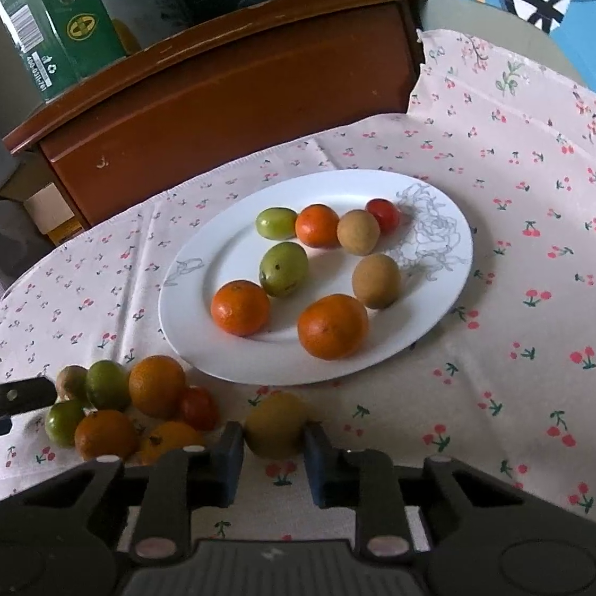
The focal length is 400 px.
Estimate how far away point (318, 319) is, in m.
0.171
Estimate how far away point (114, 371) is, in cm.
22.0
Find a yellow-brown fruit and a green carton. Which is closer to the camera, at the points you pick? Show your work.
Yellow-brown fruit: at (273, 425), depth ~ 13.7 cm
Green carton: at (59, 29), depth ~ 26.2 cm
Compare the depths: 13.7 < 26.2
Answer: yellow-brown fruit
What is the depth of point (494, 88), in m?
0.238
